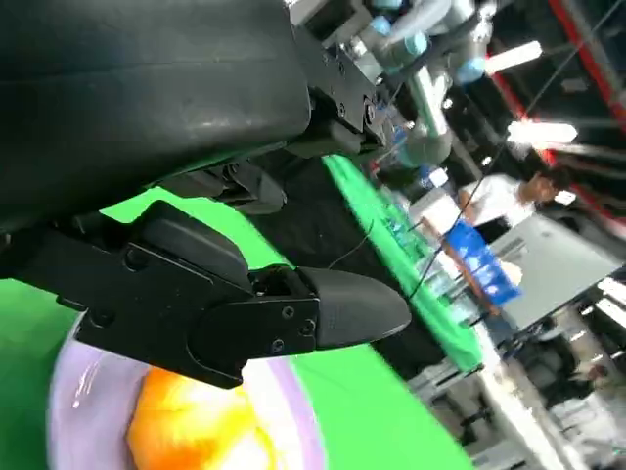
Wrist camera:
1. Is the point at (x=475, y=272) or the plate at (x=88, y=393) the nearer one?
The plate at (x=88, y=393).
2. What is the distance between the camera and the point at (x=108, y=407)?
Around 19.2 centimeters.
3. What depth does the camera see the point at (x=488, y=355) at?
Around 118.8 centimeters.
4. I want to know how far the point at (x=549, y=312) is from the camera.
Around 116.6 centimeters.
5. Find the distance between the point at (x=573, y=93) and the camera.
Around 483.1 centimeters.
